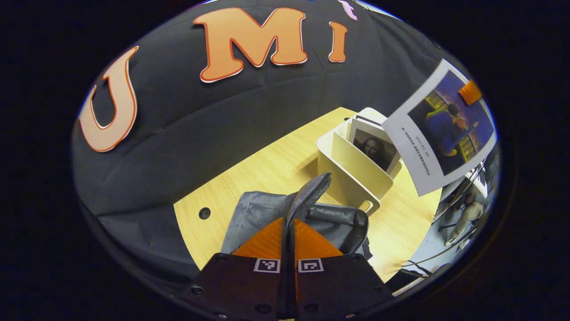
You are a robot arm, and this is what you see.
Question: Compared with the spot at pixel (287, 72), is the table at (267, 169) closer to the camera?
Answer: no

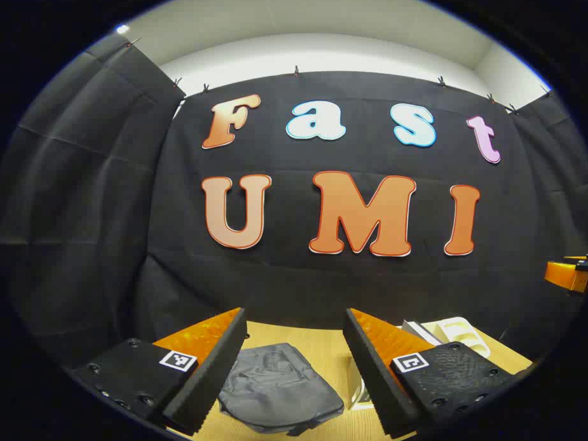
Question: Compared with the wooden table at (327, 353), is the spot at pixel (211, 305) closer to the camera?
Answer: no

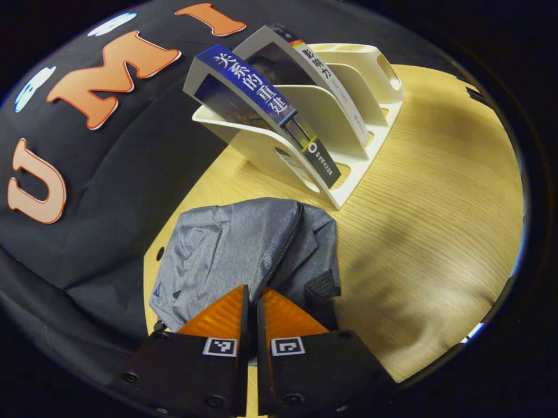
Question: Compared with the white bookshelf at (341, 116), is the spot at pixel (336, 141) closer to the camera?
Answer: no

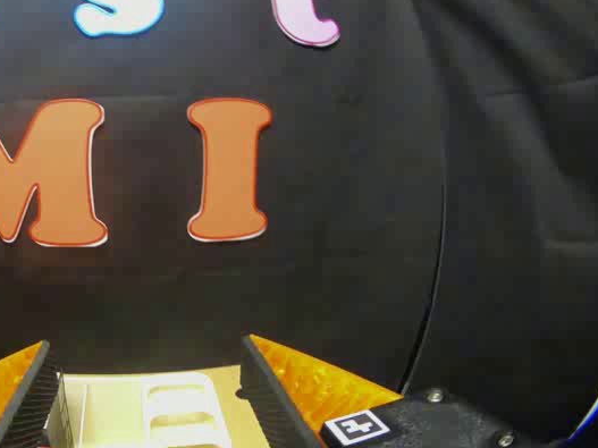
Question: Compared with the spot at pixel (382, 258), is the white bookshelf at (182, 446) closer to the camera?
Answer: yes

